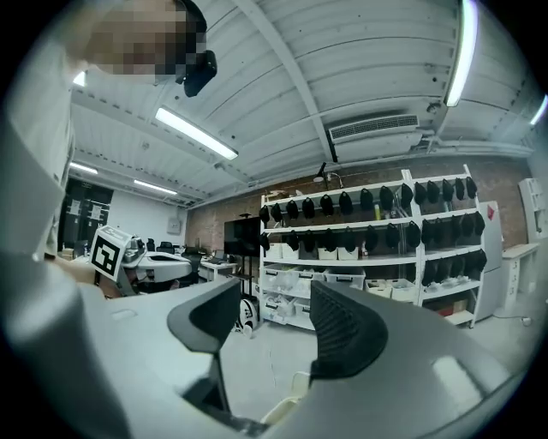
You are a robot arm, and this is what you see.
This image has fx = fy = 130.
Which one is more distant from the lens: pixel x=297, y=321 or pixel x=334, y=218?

pixel x=334, y=218

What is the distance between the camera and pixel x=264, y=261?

1.85 m

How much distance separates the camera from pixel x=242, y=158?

2.41 m

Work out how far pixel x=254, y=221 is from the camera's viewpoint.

2.31 m

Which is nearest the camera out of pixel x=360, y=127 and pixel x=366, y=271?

pixel x=360, y=127

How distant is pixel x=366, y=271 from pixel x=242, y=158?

2.95 m

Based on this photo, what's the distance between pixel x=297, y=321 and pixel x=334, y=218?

1.63 m

